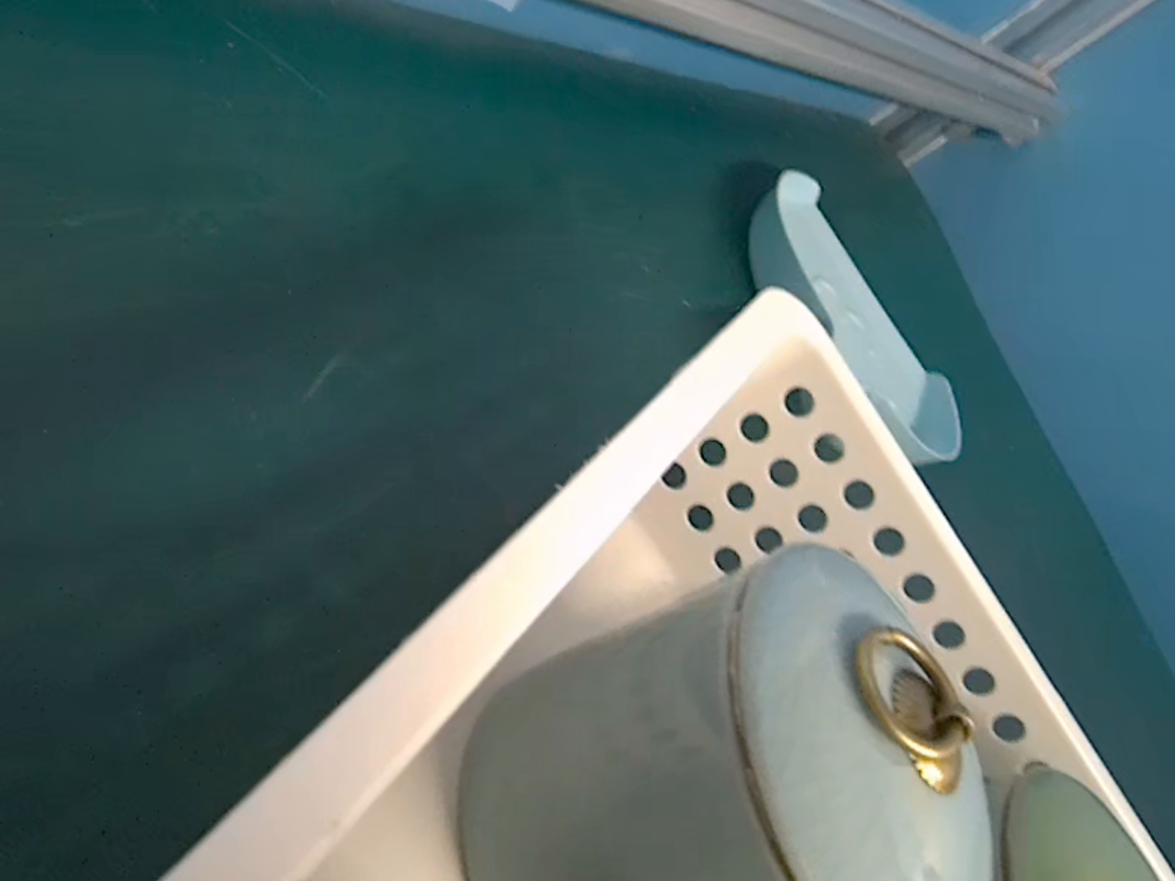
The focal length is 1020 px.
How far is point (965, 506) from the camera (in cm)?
48.1
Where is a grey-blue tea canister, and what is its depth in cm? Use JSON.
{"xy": [727, 828], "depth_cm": 17.4}
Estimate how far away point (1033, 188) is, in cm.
68.5
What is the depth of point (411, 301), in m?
0.291
